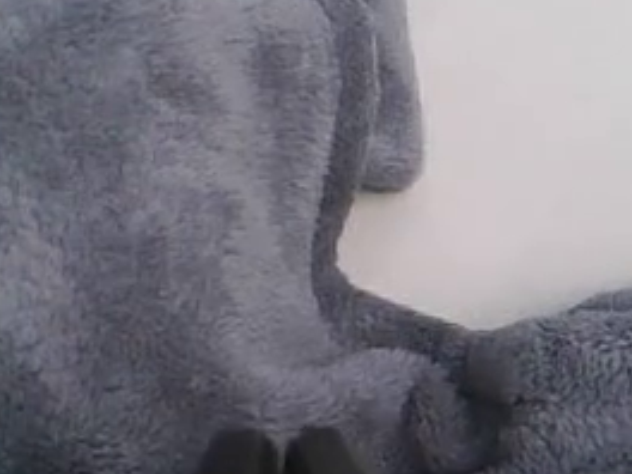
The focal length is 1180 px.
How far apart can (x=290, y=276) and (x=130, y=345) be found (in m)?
0.051

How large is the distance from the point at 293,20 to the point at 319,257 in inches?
2.35

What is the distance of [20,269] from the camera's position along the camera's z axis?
0.231 metres

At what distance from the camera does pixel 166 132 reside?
0.242 meters

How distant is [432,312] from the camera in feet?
1.003

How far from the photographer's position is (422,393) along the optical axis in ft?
0.906

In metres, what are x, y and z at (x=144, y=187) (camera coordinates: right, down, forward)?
(-0.034, -0.010, 0.235)

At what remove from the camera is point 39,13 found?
0.256 m

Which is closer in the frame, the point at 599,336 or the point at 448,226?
the point at 599,336

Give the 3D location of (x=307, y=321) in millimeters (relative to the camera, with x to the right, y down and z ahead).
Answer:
(-2, 19, 268)

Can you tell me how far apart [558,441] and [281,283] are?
0.069 m

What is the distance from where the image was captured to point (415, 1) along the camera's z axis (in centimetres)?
34.1

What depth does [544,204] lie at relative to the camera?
30.8cm

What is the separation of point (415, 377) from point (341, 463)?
173mm

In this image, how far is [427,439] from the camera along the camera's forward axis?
0.884 ft

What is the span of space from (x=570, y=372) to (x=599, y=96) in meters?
0.111

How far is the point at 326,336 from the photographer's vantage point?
0.920 feet

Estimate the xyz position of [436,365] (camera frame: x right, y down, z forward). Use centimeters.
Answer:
(2.9, 3.1, 28.4)

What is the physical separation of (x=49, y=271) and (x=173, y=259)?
0.97 inches

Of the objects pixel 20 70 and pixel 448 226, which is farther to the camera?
pixel 448 226
